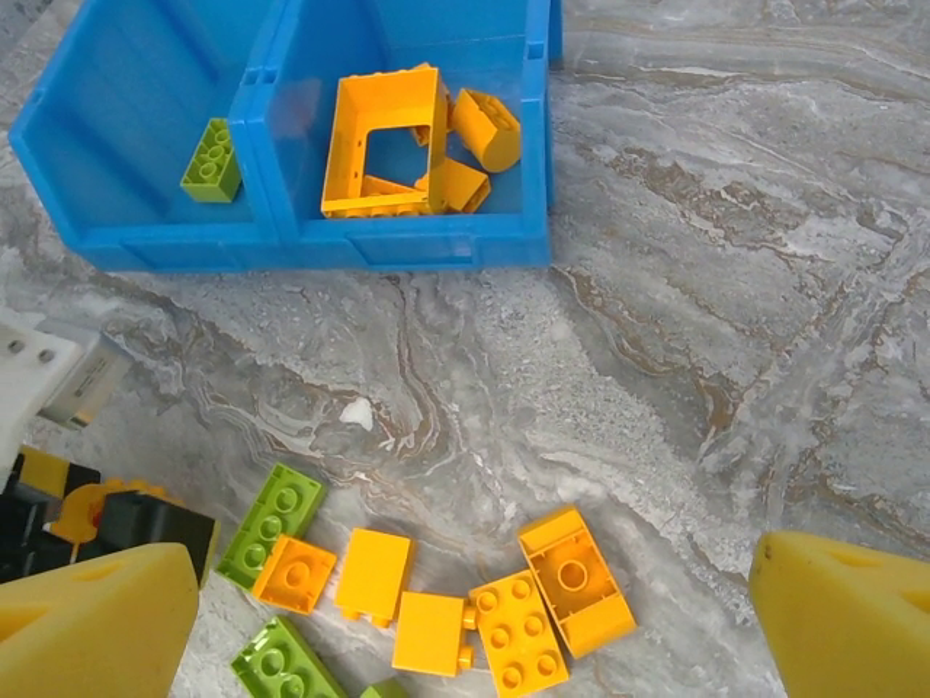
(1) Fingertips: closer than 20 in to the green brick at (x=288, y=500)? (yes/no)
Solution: Yes.
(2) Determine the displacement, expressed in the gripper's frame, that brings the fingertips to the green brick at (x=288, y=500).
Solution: Left: 3.9 in / down: 5.3 in / forward: 6.9 in.
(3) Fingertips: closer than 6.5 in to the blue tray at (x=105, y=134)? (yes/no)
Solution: No.
